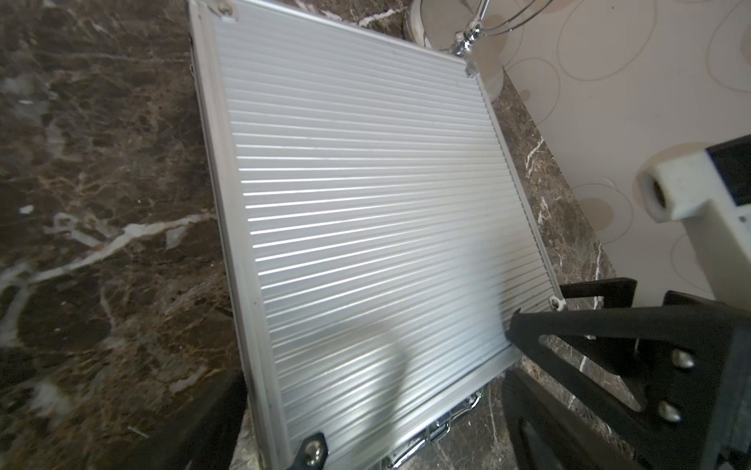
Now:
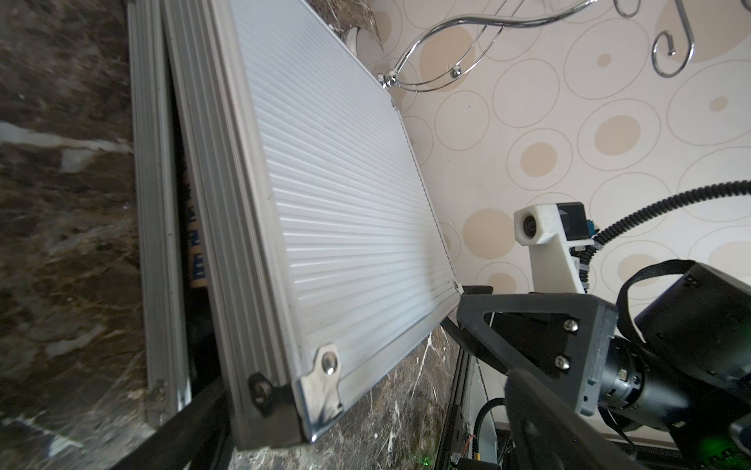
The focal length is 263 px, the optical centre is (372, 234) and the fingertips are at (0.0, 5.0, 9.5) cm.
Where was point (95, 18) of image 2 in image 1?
[177, 120]
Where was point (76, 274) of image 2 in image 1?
[183, 327]
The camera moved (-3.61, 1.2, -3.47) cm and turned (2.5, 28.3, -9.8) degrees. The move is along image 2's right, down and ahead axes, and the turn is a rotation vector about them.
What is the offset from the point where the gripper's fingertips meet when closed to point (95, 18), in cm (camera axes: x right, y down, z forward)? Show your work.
Same point in image 1: (177, 120)
Lens distortion: small
With the camera's turn undone = (177, 120) rotated by (-2.5, -28.3, 9.8) degrees = (-114, -23)
Disparity in x = -114 − 95 = -209 px
Pixels from centre = -114 − 372 = -486 px
Depth = (focal length × move right − pixels from centre × move ahead) ÷ disparity = (263 × (-3.61) − (-486) × (-3.47)) ÷ (-209) = (-949.43 − 1686.42) ÷ (-209) = -2635.85 ÷ (-209) = 12.6 cm
Right of the camera ≈ -13.3 cm
Down from the camera ≈ -9.7 cm
Offset = (right, down, depth) − fingertips = (-13.3, -9.7, 12.6) − (0.0, 5.0, 9.5) = (-13.3, -14.7, 3.1) cm
Between the fingers? no
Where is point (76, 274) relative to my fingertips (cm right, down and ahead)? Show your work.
Same point in image 1: (183, 327)
Lens distortion: small
With the camera's turn undone = (183, 327) rotated by (-2.5, -28.3, 9.8) degrees = (-217, 348)
Disparity in x = -217 − 76 = -293 px
Pixels from centre = -217 − 372 = -589 px
Depth = (focal length × move right − pixels from centre × move ahead) ÷ disparity = (263 × (-3.61) − (-589) × (-3.47)) ÷ (-293) = (-949.43 − 2043.83) ÷ (-293) = -2993.26 ÷ (-293) = 10.2 cm
Right of the camera ≈ -11.5 cm
Down from the camera ≈ 1.4 cm
Offset = (right, down, depth) − fingertips = (-11.5, 1.4, 10.2) − (0.0, 5.0, 9.5) = (-11.5, -3.6, 0.7) cm
Between the fingers? no
